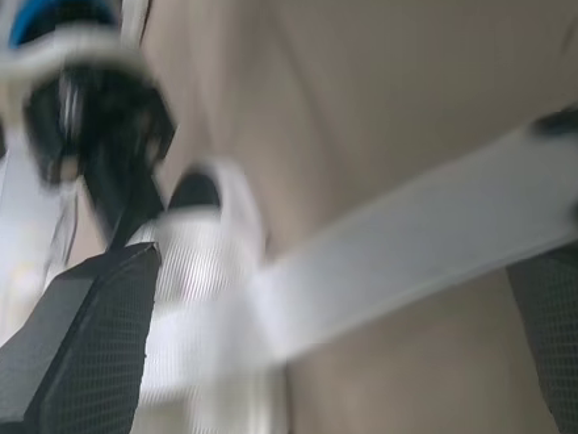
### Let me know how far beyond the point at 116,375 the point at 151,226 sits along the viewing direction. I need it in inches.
5.5

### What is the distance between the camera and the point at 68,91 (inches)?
8.4

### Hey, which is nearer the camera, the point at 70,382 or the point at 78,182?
point at 70,382

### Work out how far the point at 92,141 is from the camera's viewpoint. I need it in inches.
8.7

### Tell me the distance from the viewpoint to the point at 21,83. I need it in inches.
8.3

